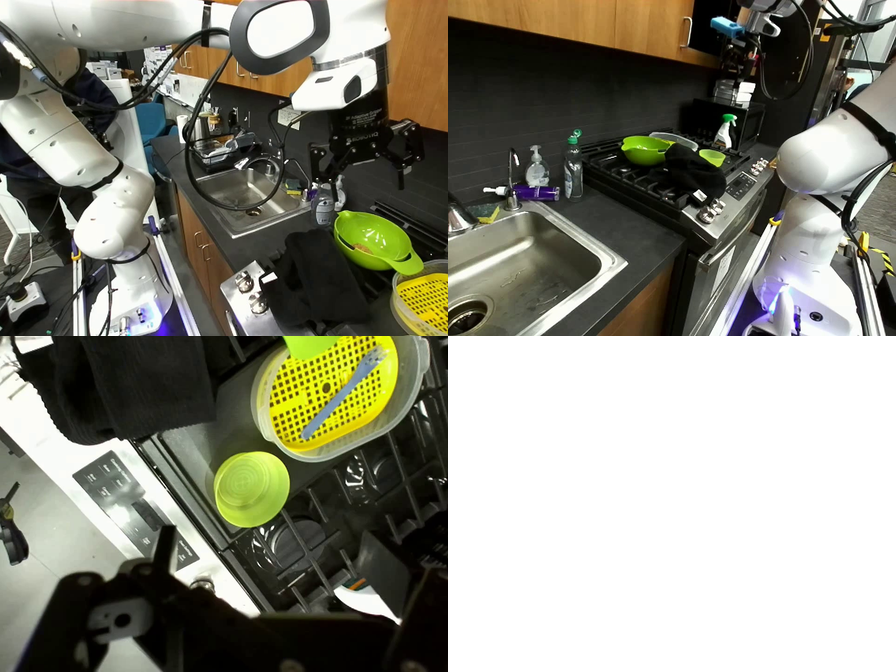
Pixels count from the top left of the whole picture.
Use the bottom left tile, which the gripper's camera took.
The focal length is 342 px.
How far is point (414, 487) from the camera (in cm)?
69.7
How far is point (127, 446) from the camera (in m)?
0.490
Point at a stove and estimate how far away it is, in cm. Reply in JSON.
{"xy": [54, 448], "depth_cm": 48.4}
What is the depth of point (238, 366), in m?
0.479
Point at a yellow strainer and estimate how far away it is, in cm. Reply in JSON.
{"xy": [306, 396], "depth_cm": 50.4}
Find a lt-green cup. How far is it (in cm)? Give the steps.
Location: (252, 490)
Opposite edges: (251, 451), (251, 527)
Size in pixels = 527 − 451 = 76 px
True size ≈ 12.1 cm
Depth = focal length × true size ÷ size in pixels = 342 × 12.1 ÷ 76 = 54.4 cm
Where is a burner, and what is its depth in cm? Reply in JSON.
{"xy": [309, 534], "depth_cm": 67.1}
